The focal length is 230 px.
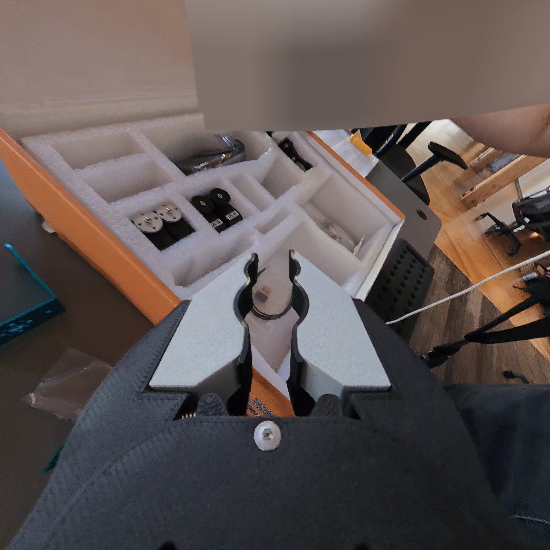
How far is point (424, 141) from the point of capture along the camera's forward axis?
3.568 metres

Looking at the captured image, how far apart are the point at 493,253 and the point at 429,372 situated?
382.3cm

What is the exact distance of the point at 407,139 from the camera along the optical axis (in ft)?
5.508

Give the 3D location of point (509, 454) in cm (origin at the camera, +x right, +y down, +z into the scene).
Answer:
(23.0, 17.6, 22.7)

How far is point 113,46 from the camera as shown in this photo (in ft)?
0.728

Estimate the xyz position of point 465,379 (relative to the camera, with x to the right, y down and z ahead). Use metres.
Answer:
(1.235, 0.677, 1.497)

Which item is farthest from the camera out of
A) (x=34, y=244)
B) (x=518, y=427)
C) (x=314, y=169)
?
(x=314, y=169)

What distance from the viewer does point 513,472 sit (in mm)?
216

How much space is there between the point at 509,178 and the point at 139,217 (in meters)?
4.210

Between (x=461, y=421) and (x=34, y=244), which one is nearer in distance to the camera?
(x=461, y=421)

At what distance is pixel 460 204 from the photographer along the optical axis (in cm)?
317.1

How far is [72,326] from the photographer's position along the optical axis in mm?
185

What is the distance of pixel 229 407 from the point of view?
18.8 cm

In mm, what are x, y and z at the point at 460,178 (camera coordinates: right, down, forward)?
(3004, -1557, 3738)

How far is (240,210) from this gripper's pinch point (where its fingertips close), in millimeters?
111

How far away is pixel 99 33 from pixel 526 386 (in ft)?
2.040

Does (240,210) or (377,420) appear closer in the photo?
(377,420)

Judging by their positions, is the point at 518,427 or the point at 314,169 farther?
the point at 314,169

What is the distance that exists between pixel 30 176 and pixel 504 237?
4.772 metres

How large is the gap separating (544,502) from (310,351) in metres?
0.322

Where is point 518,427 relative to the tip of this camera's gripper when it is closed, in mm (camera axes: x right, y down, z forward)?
(242, 165, 75)

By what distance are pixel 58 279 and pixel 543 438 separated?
45.8 centimetres

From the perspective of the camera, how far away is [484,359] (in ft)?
5.579

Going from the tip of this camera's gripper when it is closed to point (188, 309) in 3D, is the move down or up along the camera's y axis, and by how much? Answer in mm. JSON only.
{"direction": "down", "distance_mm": 28}

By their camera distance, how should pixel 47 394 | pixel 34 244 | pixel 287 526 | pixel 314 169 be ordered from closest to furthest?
pixel 287 526
pixel 47 394
pixel 34 244
pixel 314 169

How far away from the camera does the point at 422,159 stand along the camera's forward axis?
10.617ft

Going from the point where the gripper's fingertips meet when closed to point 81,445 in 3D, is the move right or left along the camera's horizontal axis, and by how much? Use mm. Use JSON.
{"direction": "left", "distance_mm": 43}
